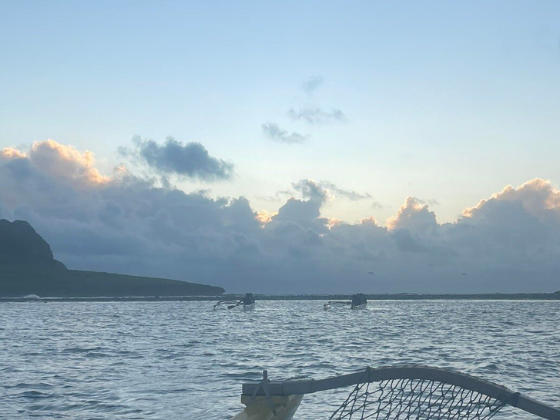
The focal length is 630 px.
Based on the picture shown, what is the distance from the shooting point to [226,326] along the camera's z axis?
69.3 m

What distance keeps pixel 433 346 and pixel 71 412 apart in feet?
82.1

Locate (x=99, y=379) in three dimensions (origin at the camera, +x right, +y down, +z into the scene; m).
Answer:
(-6.61, 6.25, 22.96)

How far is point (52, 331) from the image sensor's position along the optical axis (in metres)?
57.4

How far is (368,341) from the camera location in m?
42.1

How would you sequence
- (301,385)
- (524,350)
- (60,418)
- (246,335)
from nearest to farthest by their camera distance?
(301,385)
(60,418)
(524,350)
(246,335)

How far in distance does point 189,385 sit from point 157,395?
6.66 feet

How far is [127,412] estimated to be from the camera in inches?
628

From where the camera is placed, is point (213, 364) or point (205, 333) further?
point (205, 333)

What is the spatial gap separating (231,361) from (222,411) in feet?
46.0

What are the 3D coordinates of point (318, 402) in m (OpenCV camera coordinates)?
(1.02, 5.13, 16.37)

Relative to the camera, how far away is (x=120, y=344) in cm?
4145

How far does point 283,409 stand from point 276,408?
0.10 m

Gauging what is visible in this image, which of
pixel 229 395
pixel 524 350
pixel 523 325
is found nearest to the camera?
pixel 229 395

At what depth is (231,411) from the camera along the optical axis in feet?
50.6

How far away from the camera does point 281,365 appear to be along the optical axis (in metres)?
26.6

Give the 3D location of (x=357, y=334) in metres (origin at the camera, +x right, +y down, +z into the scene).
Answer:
(6.51, 10.43, 51.77)

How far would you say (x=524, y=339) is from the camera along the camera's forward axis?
4369cm

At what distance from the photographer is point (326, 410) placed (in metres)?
15.1

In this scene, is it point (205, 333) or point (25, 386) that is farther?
point (205, 333)

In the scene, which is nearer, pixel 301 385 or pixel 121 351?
pixel 301 385

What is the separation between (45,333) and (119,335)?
778 centimetres

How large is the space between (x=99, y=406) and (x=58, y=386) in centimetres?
499
